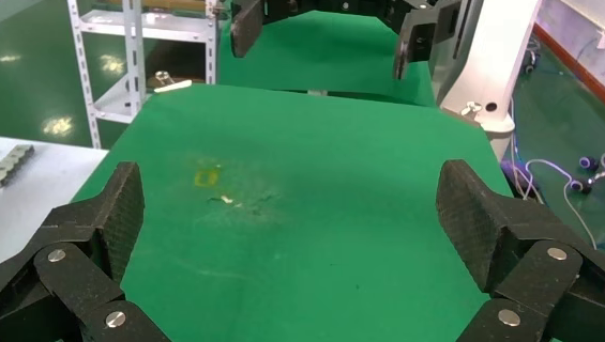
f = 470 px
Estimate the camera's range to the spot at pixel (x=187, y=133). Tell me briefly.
Depth: 27.6 inches.
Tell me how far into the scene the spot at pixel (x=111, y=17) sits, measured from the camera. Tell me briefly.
About 51.9 inches from the camera.
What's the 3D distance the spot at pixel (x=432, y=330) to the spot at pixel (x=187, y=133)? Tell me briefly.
Looks like 17.1 inches.
